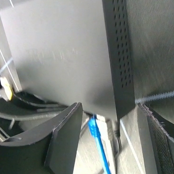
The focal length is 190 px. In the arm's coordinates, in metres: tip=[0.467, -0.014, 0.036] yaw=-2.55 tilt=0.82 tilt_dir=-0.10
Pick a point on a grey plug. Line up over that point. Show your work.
Grey plug: pixel (109, 132)
Going straight down, the gripper lands at: (124, 98)
Gap right in the image ≈ -0.003 m
Gap up in the image ≈ -0.030 m
Image right, in the arm's axes = (cos(yaw), sin(yaw)) = (cos(-2.55), sin(-2.55)) = (-0.830, -0.558)
Image up, in the arm's axes = (-sin(yaw), cos(yaw)) = (0.558, -0.830)
Move = gap right × image right + gap up × image up = -0.003 × (-0.830, -0.558) + (-0.030) × (0.558, -0.830) = (-0.014, 0.027) m
New position = tip + move = (0.467, -0.014) + (-0.014, 0.027) = (0.453, 0.013) m
Distance to move = √((-0.014)² + 0.027²) = 0.030 m
Lined up before moving (within 0.02 m)? 0.030 ≥ 0.02, so no
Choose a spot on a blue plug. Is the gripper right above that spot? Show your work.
Blue plug: pixel (95, 128)
Going straight down, the gripper lands at: (124, 98)
Gap right in the image ≈ -0.017 m
Gap up in the image ≈ -0.029 m
Image right, in the arm's axes = (cos(yaw), sin(yaw)) = (cos(-2.55), sin(-2.55)) = (-0.830, -0.558)
Image up, in the arm's axes = (-sin(yaw), cos(yaw)) = (0.558, -0.830)
Move = gap right × image right + gap up × image up = -0.017 × (-0.830, -0.558) + (-0.029) × (0.558, -0.830) = (-0.002, 0.034) m
New position = tip + move = (0.467, -0.014) + (-0.002, 0.034) = (0.465, 0.020) m
Distance to move = √((-0.002)² + 0.034²) = 0.034 m
Lined up (within 0.02 m)? 0.034 ≥ 0.02, so no
